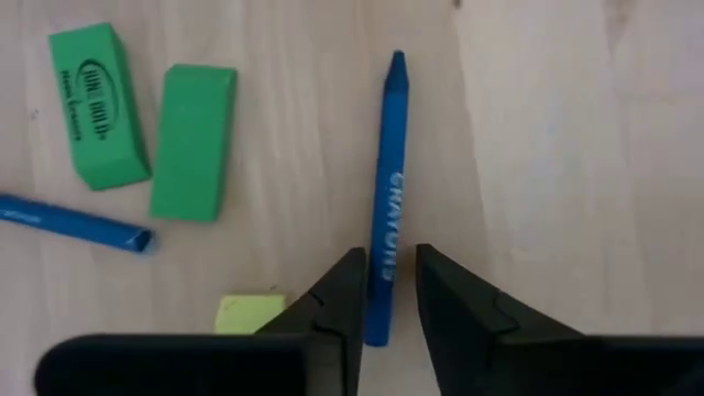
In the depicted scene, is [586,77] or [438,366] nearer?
[438,366]

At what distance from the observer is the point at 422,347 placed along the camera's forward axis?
111mm

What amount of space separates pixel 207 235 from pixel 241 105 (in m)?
0.042

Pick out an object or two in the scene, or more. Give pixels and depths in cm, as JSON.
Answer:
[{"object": "blue crayon", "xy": [384, 198], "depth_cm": 10.4}]

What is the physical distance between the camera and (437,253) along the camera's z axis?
9.7 centimetres

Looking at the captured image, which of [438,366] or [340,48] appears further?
[340,48]

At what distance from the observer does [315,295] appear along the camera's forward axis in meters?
0.072

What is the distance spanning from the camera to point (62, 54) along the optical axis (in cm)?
10.5

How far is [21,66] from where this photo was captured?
111 mm

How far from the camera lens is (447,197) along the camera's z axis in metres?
0.109

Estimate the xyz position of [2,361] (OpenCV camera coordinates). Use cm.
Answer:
(-11.2, 5.2, 11.3)

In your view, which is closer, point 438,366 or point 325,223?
point 438,366

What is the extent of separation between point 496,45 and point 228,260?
10.6 cm

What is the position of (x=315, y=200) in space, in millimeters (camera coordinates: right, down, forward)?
(-12, 0, 110)

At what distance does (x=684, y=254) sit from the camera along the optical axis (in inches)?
4.21

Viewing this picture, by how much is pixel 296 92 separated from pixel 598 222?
0.330 ft

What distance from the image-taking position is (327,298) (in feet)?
0.233

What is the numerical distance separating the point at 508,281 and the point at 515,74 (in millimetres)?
63
